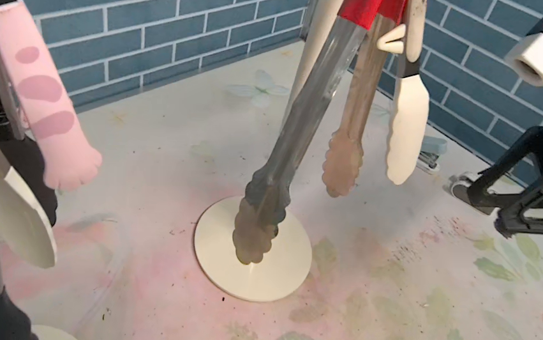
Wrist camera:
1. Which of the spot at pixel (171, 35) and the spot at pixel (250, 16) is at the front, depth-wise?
The spot at pixel (171, 35) is in front.
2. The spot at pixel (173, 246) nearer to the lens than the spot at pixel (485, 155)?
yes
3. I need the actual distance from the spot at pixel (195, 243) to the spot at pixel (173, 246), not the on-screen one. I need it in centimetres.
~2.5 centimetres
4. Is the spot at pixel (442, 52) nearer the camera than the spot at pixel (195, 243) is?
no
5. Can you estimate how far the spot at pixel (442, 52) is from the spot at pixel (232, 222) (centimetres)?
Straight line: 52.1 centimetres.
